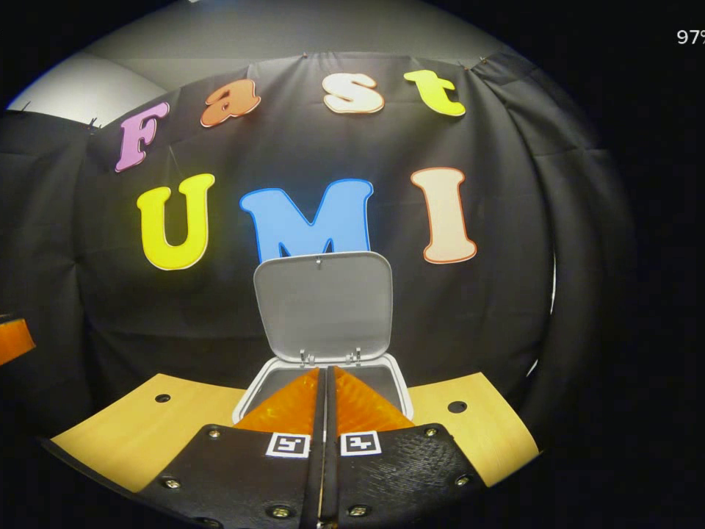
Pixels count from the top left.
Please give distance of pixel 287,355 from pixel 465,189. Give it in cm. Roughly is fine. 63 cm
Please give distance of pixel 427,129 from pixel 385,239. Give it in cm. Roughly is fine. 41 cm
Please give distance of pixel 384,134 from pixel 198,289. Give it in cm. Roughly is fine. 71 cm
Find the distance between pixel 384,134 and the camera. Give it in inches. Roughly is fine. Somewhere near 22 in.
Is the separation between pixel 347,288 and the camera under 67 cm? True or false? True.
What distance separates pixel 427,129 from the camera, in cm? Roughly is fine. Somewhere near 56 cm.
